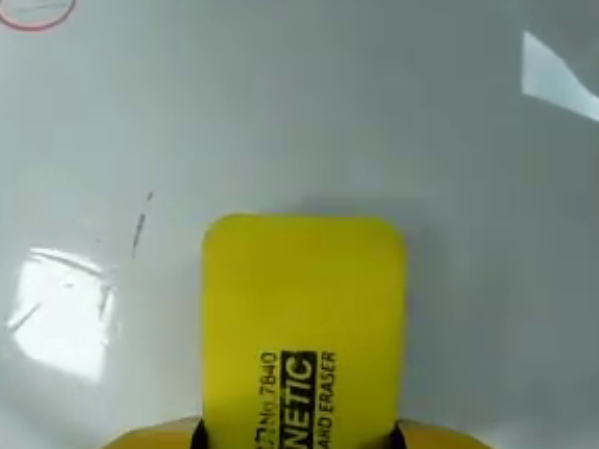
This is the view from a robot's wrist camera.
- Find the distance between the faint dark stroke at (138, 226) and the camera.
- Approximately 130 millimetres
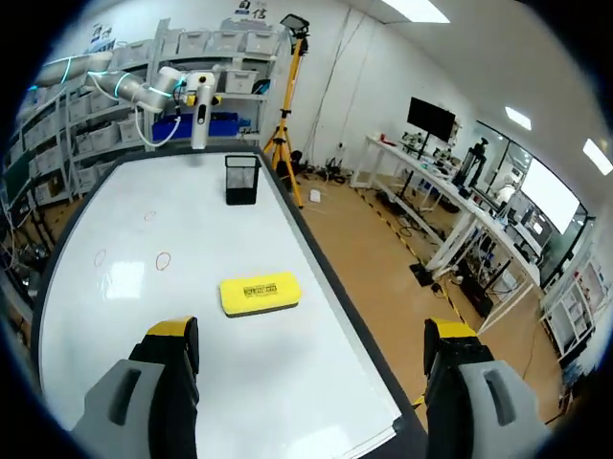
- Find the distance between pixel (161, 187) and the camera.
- Approximately 423 millimetres
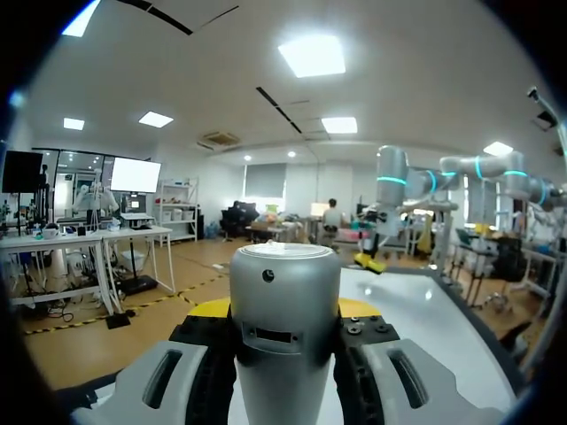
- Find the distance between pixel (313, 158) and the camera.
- Approximately 4992 millimetres
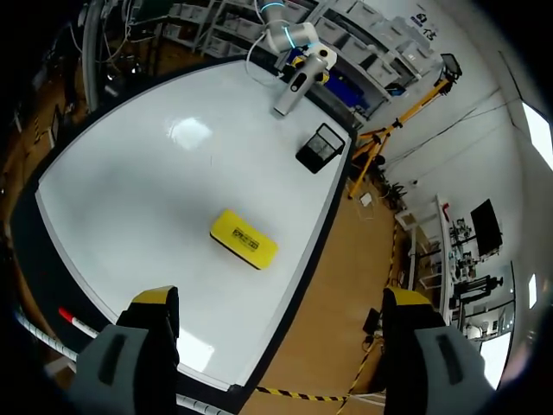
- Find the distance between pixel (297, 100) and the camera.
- Approximately 406 millimetres
